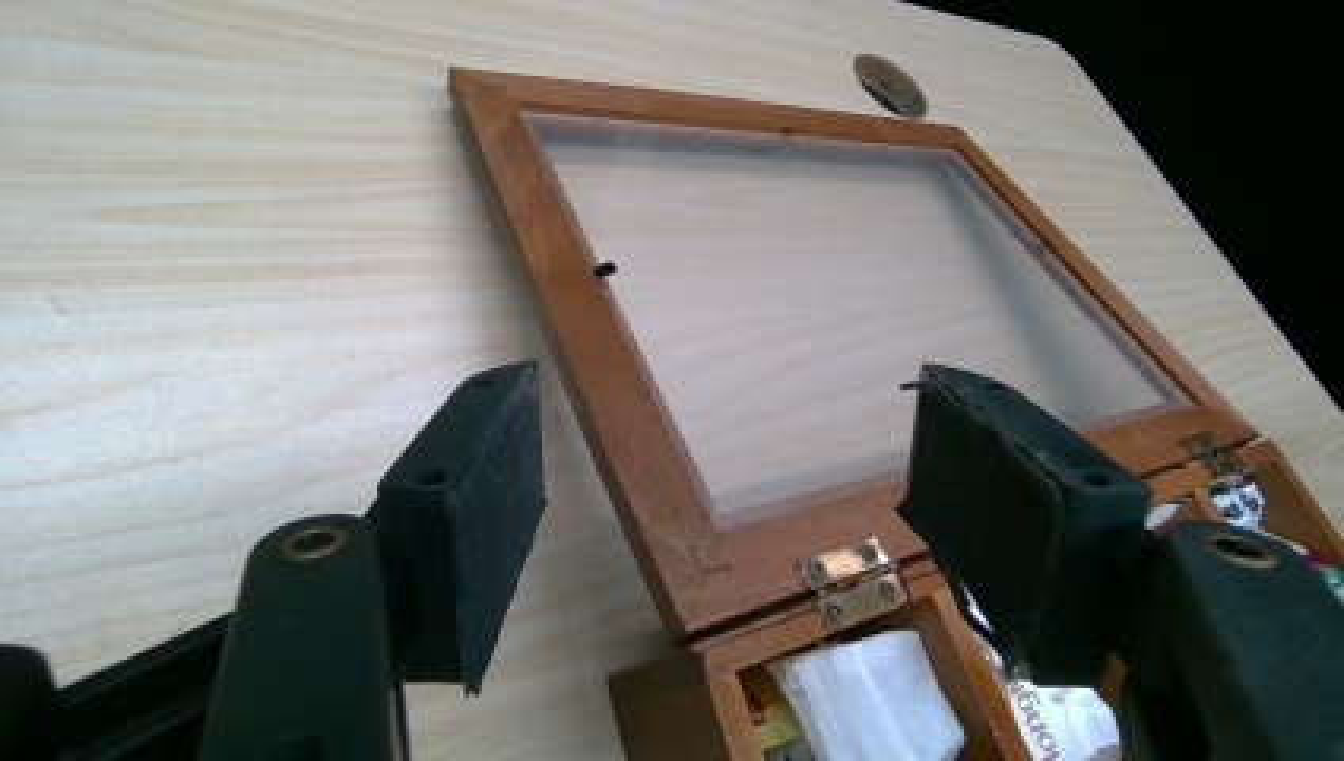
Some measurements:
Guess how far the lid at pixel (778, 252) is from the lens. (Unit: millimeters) 271 mm or so.
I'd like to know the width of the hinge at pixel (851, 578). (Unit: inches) 0.6 in wide.
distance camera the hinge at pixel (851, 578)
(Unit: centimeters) It's roughly 15.0 cm from the lens.
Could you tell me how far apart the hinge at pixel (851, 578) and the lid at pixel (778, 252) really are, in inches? About 6.0 in apart.
